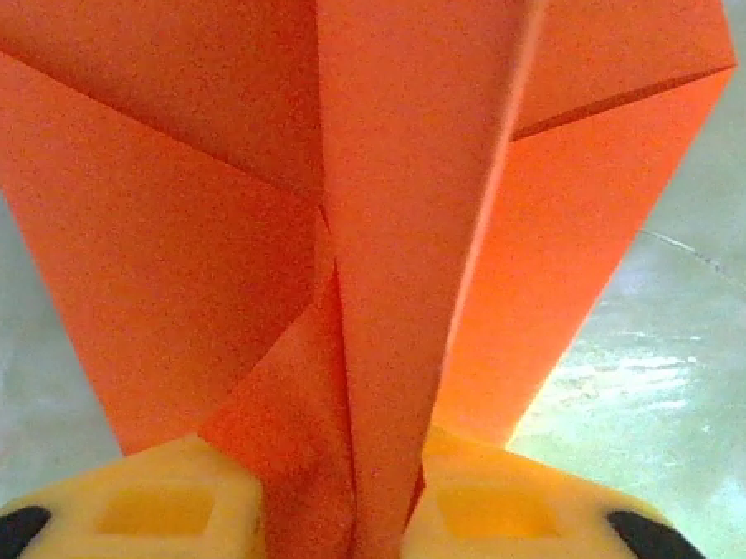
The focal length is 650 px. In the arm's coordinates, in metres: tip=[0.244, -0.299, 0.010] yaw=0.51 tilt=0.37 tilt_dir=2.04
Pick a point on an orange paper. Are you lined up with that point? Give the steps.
Orange paper: pixel (286, 88)
Where the gripper would land: (325, 406)
Gap right in the image ≈ -0.006 m
Gap up in the image ≈ 0.045 m
Image right, in the arm's axes = (cos(yaw), sin(yaw)) = (cos(0.51), sin(0.51)) = (0.873, 0.488)
Image up, in the arm's axes = (-sin(yaw), cos(yaw)) = (-0.488, 0.873)
Move = gap right × image right + gap up × image up = -0.006 × (0.873, 0.488) + 0.045 × (-0.488, 0.873) = (-0.027, 0.036) m
Target = tip + move = (0.244, -0.299) + (-0.027, 0.036) = (0.217, -0.263) m
Length of the move = √((-0.027)² + 0.036²) = 0.045 m
Lined up (within 0.02 m)? 0.045 ≥ 0.02, so no
